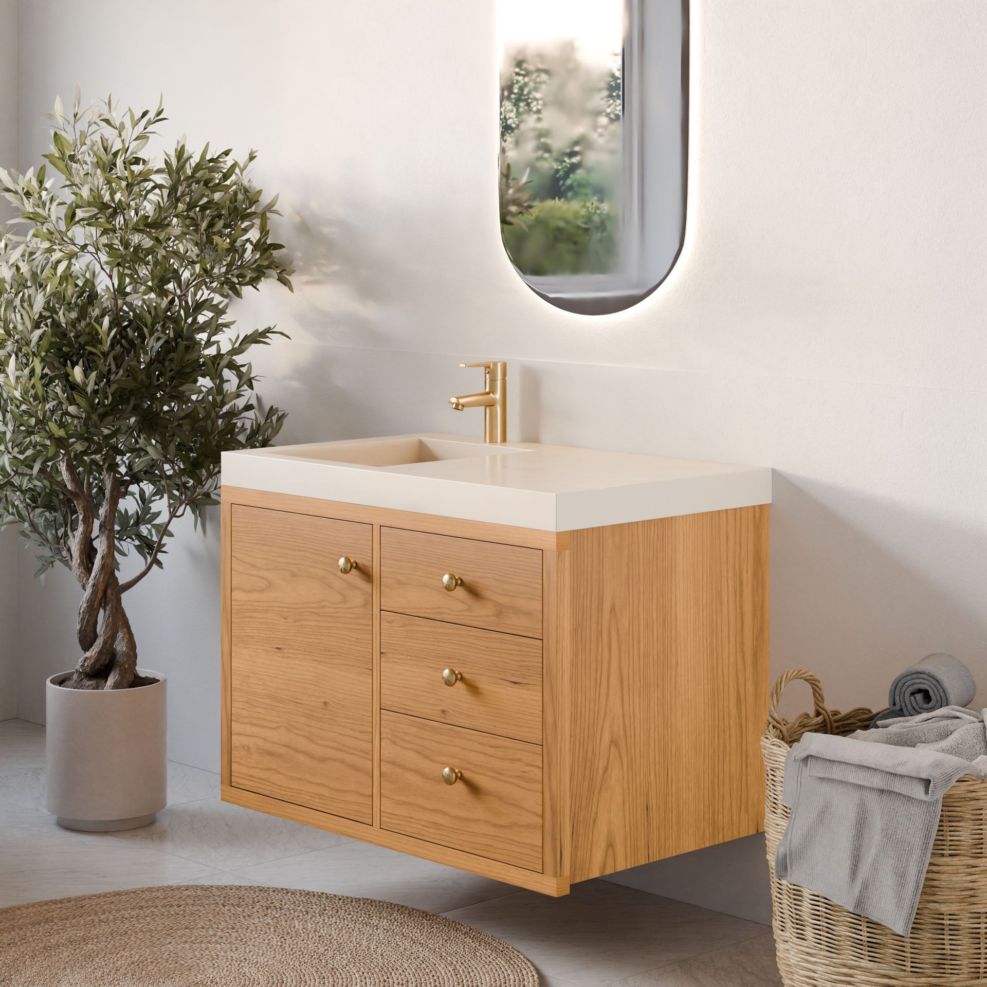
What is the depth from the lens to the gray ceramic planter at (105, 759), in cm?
308.0
